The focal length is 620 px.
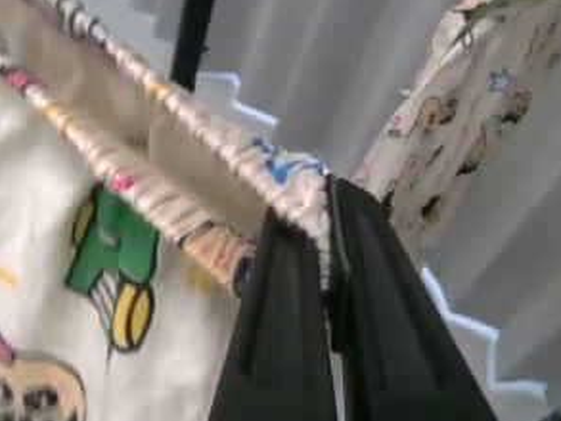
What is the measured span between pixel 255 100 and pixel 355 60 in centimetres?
40.2

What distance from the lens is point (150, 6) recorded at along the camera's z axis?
6.330 feet

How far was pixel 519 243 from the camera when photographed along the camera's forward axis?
1.33 meters

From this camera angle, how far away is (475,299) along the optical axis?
4.887ft

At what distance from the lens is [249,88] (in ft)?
5.99

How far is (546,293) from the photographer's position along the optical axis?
136.7 cm

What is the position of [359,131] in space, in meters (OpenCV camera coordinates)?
(0.201, -0.203, 1.585)

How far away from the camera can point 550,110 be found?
1.19 metres

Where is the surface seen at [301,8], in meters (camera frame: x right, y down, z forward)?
(0.053, -0.509, 1.559)

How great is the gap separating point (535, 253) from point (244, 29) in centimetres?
98.7

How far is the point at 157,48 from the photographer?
6.223ft

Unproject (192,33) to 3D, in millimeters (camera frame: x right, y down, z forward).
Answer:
(-132, -267, 928)

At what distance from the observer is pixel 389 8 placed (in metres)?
1.39

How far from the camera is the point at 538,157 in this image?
1241 millimetres
